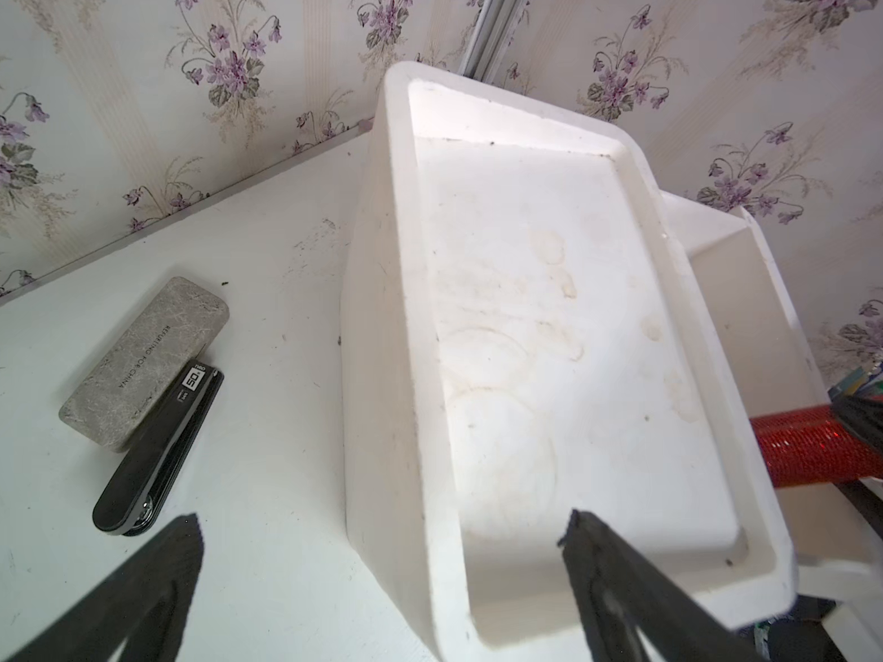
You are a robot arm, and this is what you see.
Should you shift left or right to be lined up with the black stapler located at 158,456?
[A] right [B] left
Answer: B
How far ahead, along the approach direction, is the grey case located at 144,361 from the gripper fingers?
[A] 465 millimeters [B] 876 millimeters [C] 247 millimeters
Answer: C
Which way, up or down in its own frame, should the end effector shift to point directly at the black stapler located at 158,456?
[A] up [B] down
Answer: B
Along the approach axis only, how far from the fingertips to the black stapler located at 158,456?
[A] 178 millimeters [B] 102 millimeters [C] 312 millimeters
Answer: A
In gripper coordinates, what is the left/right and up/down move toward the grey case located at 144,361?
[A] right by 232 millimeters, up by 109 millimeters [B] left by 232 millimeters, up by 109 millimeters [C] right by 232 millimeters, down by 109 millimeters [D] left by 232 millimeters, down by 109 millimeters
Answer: D
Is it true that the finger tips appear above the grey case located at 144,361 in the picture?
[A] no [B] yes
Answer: A
